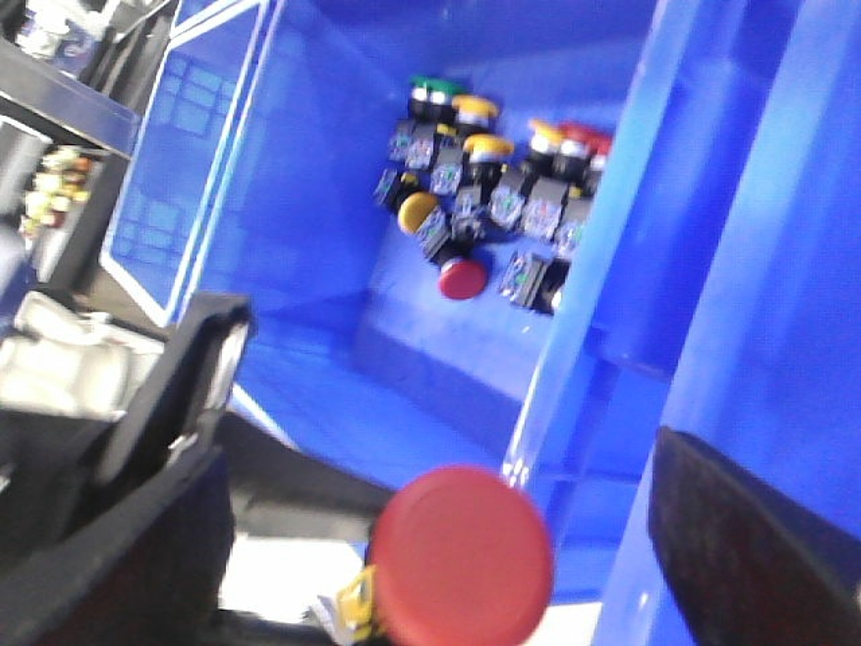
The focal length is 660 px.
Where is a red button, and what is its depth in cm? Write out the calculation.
Location: (462, 557)
Endpoints: (371, 556), (550, 556)
Span in the image = 550 - 371 = 179 px
Physical span ≈ 3.6 cm
Depth = focal length × physical span / span in the image = 660 × 3.6 / 179 = 13.3 cm
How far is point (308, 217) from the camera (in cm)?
59.0
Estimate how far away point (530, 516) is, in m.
0.134
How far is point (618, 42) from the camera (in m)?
0.426
